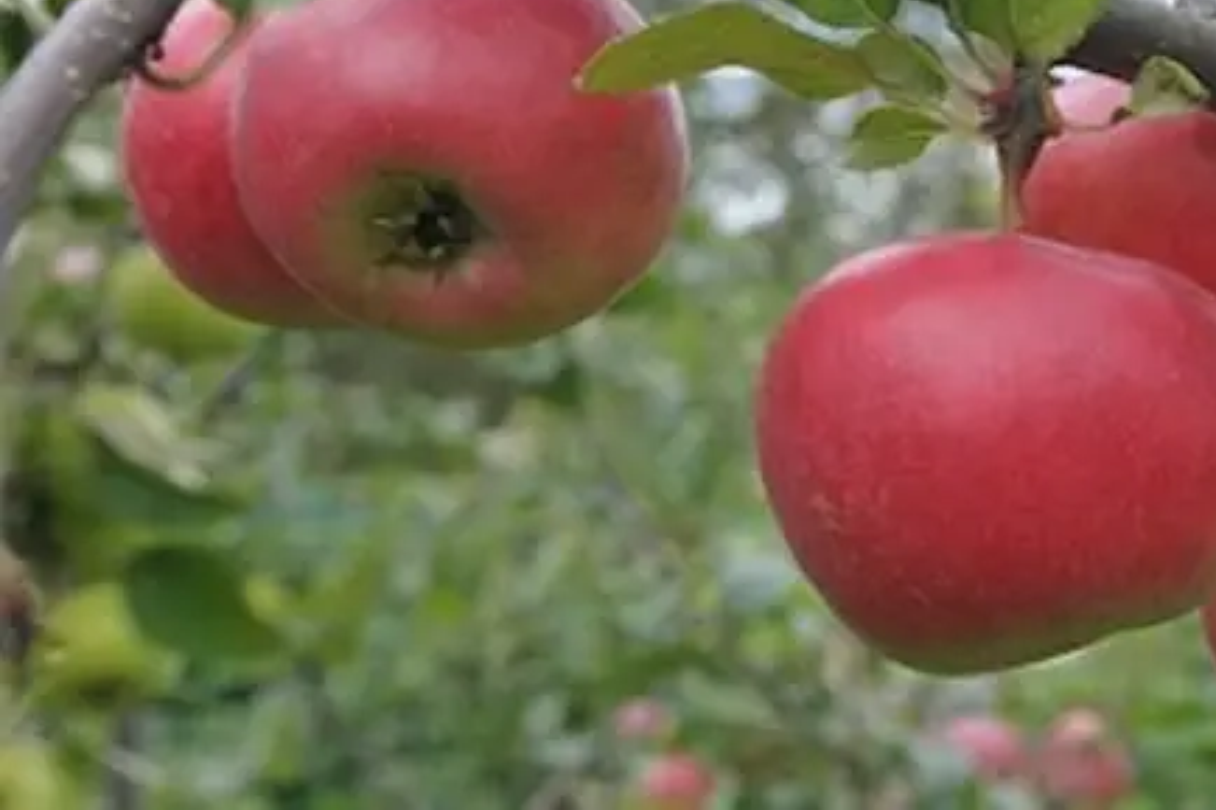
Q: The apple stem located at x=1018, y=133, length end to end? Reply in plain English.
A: Along its longest axis, the apple stem located at x=1018, y=133 measures 2.5 cm.
